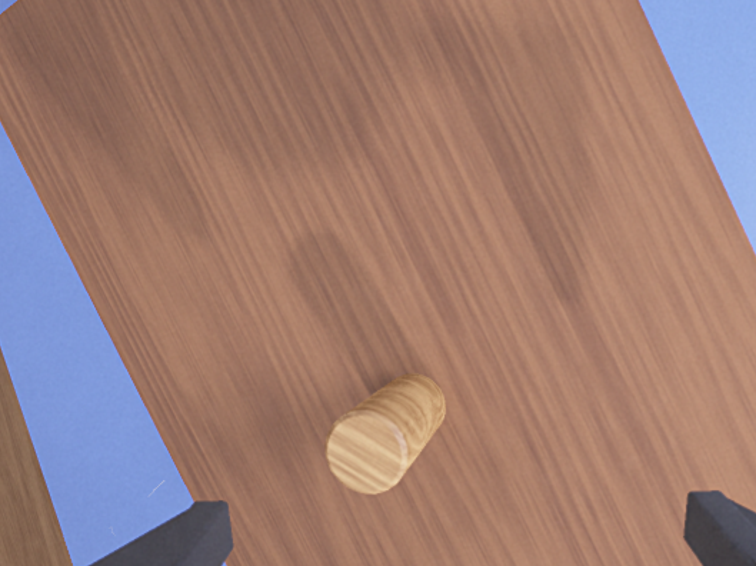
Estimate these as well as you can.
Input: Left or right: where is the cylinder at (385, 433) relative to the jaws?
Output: Left, as far as I can tell.
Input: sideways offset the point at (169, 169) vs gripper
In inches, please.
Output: Probably 4.0 inches to the left.
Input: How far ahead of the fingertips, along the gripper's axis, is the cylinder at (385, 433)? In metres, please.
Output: 0.018 metres forward.
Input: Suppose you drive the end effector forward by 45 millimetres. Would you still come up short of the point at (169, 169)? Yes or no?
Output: yes
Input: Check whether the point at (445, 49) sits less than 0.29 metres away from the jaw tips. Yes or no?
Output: yes
